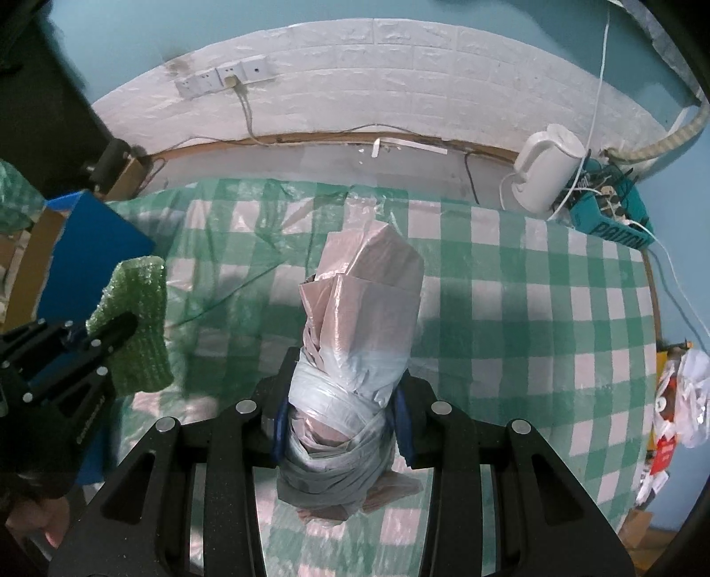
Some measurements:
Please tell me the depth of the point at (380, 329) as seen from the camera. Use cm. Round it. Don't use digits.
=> nine centimetres
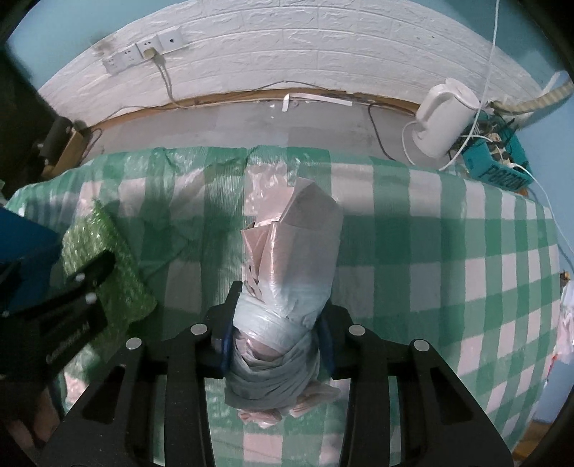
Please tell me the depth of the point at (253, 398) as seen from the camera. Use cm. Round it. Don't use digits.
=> seven centimetres
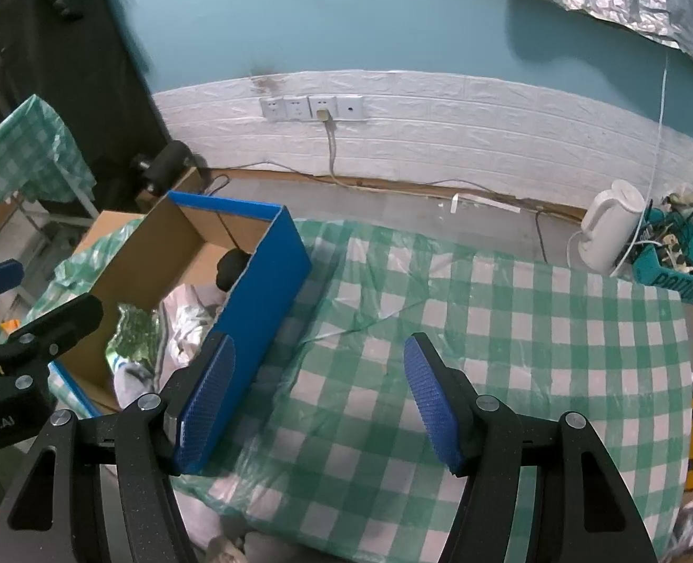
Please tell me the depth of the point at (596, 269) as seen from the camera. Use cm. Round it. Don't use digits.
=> seventy-seven centimetres
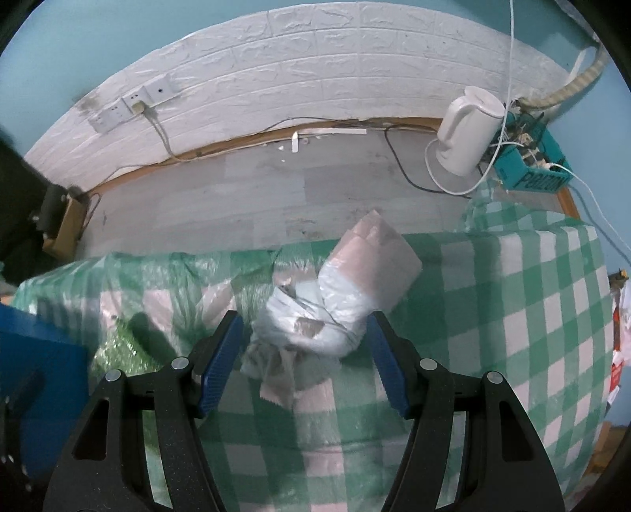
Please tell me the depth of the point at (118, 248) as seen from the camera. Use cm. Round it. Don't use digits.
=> sixty-five centimetres
